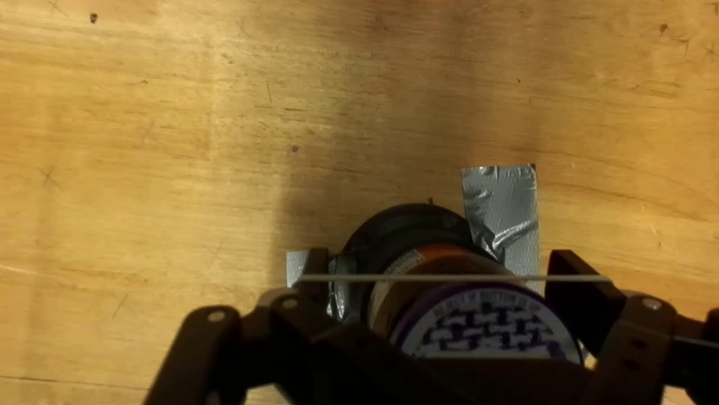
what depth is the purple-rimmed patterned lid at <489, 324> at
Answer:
~138 millimeters
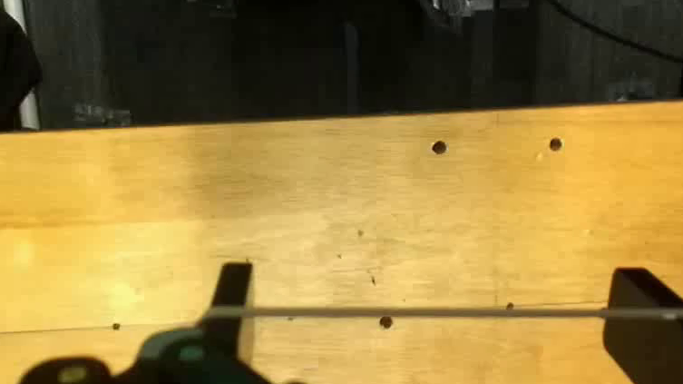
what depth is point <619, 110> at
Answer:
~464 millimeters
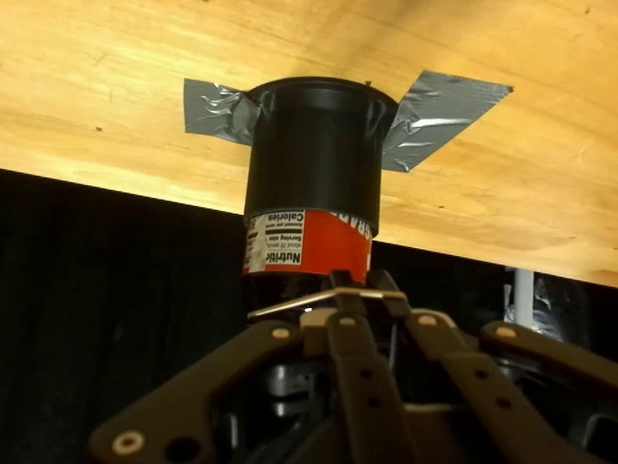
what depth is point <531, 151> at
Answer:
~317 millimeters
